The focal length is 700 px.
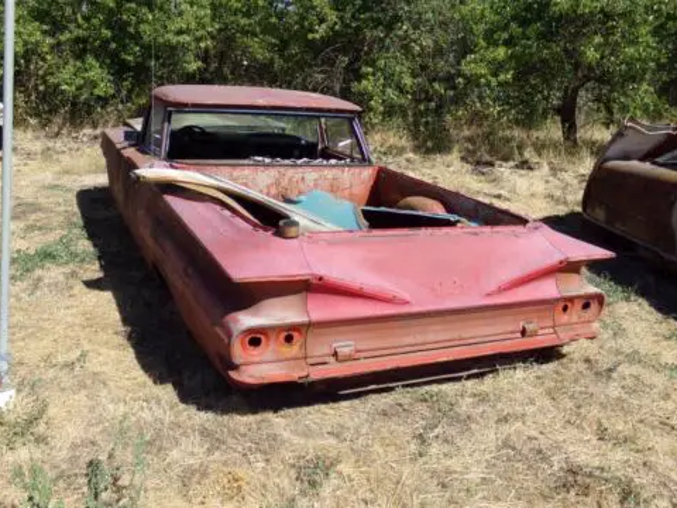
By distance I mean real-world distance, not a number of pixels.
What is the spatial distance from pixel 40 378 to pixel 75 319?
2.83ft

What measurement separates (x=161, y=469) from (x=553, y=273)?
7.04ft

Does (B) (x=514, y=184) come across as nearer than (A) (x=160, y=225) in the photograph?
No

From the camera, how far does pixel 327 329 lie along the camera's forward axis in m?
3.12

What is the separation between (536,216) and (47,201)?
214 inches

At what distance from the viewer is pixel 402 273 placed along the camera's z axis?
10.9ft

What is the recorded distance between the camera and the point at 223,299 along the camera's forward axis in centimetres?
319

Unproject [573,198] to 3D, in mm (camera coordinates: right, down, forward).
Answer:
(2899, -689, 8750)

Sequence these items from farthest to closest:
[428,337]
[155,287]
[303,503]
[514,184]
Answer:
[514,184]
[155,287]
[428,337]
[303,503]

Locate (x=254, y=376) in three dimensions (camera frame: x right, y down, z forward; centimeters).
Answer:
(-36, 53, 303)

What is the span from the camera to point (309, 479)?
2851 millimetres

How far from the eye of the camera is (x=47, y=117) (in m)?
12.1

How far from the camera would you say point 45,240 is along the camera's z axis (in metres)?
6.07

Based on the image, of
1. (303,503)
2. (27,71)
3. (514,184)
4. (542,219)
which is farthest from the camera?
(27,71)

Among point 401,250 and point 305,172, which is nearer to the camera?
point 401,250

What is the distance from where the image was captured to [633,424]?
352 centimetres

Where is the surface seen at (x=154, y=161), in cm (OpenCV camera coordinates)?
(-124, -62, 470)

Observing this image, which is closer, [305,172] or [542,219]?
[305,172]

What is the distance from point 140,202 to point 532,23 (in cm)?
817

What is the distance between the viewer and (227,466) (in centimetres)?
292

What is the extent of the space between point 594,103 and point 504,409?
959 cm

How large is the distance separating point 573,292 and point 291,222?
1565 mm

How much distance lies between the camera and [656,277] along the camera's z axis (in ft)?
19.4
